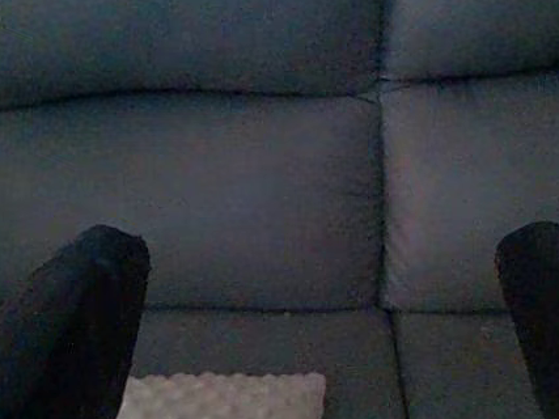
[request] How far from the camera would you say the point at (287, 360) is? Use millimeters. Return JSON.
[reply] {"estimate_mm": 569}
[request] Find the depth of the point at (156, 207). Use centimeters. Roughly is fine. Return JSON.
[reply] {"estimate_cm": 62}
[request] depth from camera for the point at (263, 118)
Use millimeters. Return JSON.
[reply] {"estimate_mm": 613}
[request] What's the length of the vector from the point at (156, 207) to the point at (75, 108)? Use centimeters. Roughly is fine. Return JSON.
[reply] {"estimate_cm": 15}
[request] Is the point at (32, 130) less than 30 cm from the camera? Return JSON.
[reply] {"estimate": false}
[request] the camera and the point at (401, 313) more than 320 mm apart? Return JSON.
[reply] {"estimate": true}
